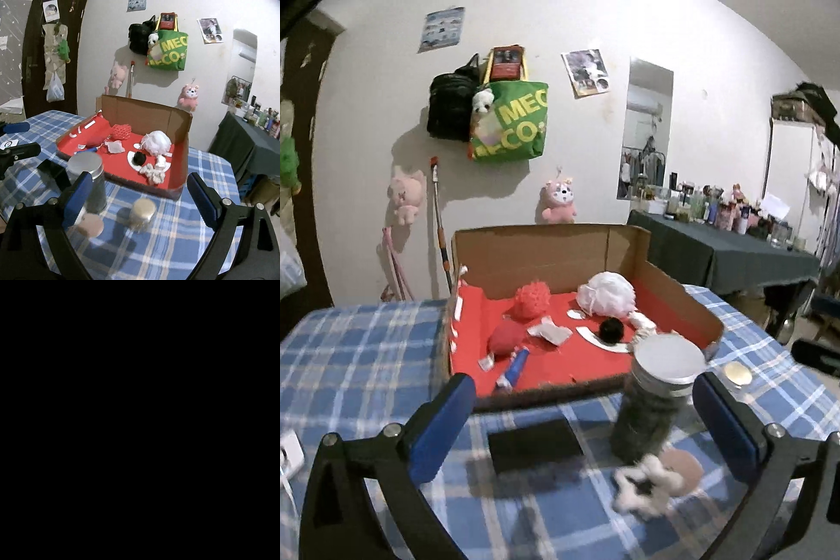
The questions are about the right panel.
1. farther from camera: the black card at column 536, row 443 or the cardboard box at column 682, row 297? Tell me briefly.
The farther one is the cardboard box.
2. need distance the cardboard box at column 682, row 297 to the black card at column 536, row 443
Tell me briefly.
Around 331 millimetres.
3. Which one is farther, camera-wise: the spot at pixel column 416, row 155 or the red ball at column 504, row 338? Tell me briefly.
Probably the spot at pixel column 416, row 155.
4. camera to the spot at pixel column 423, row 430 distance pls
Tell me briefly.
66 millimetres or so.
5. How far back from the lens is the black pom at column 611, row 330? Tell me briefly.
371 millimetres, roughly.
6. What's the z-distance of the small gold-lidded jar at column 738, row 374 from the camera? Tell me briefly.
Around 218 millimetres.
